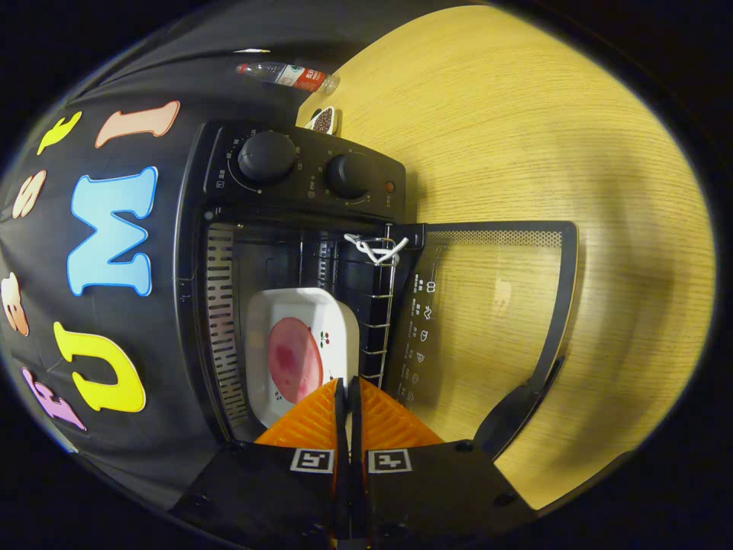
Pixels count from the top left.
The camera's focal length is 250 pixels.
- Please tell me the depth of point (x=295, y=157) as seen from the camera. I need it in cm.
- The depth is 13.2 cm.
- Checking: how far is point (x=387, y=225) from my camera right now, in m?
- Close to 0.189 m.
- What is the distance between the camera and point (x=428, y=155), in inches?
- Roughly 7.9 in.
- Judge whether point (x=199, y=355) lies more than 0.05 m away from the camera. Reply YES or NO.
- YES
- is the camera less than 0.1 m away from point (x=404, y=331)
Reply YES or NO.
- NO
